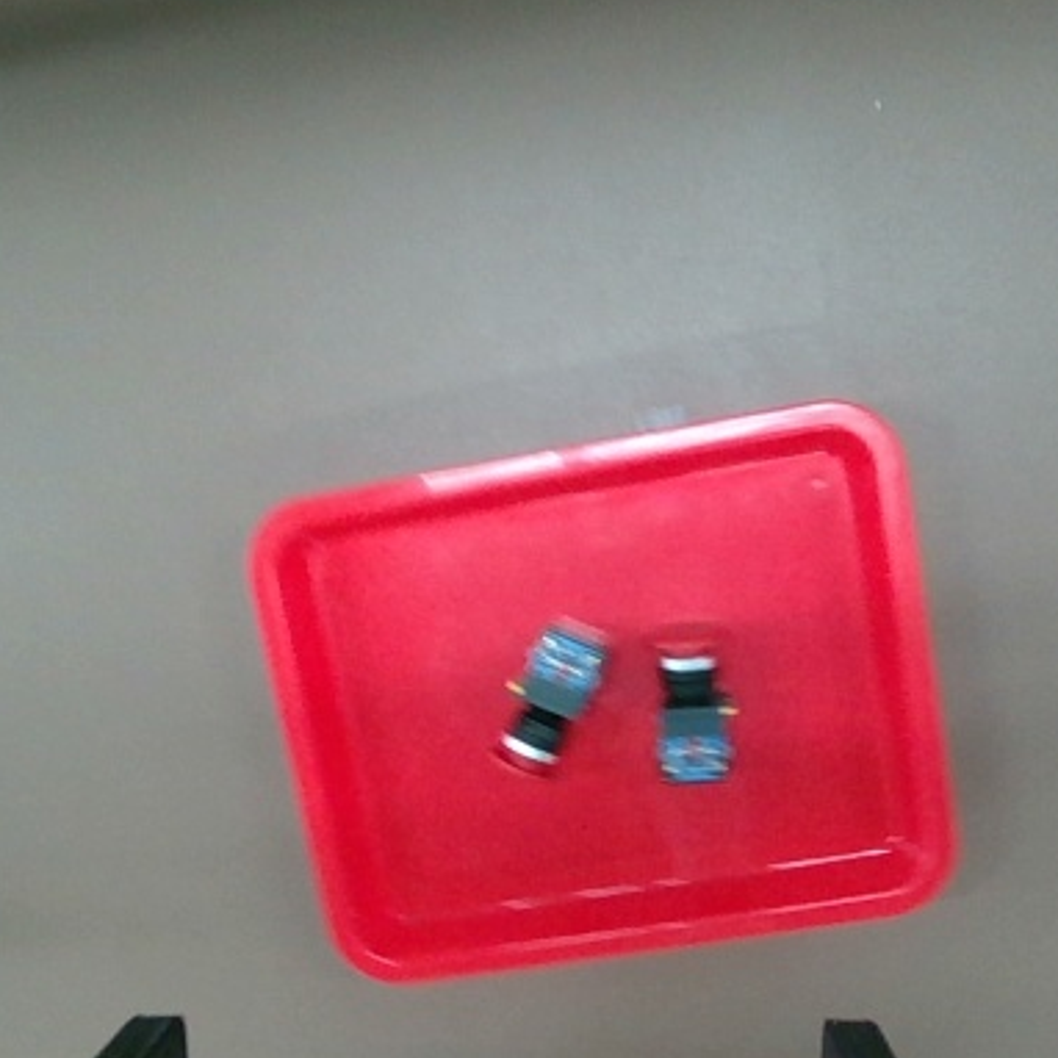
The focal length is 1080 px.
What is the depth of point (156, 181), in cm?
54.9
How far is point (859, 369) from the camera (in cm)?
53.6
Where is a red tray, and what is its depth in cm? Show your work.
Location: (375, 790)
Edges: (287, 747), (930, 648)
Apparent size = sqrt((930 - 287)^2 + (747 - 648)^2) = 651 px
Actual size ≈ 33.0 cm
Distance = focal length * actual size / apparent size = 1080 * 33.0 / 651 = 54.7 cm
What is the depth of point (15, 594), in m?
0.588
